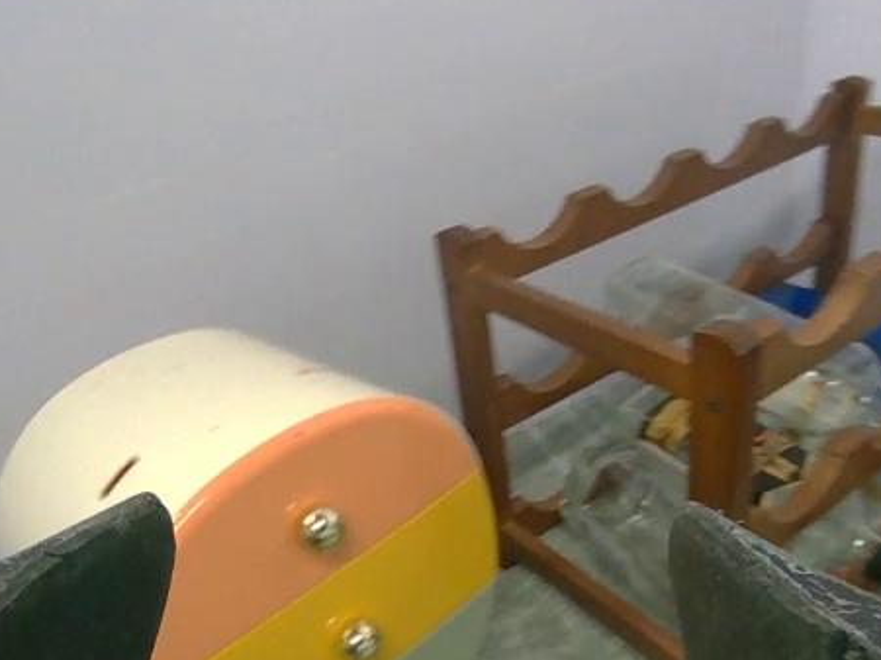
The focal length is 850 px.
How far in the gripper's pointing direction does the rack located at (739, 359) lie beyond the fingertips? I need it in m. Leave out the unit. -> 0.173
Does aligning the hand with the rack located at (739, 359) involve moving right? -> yes
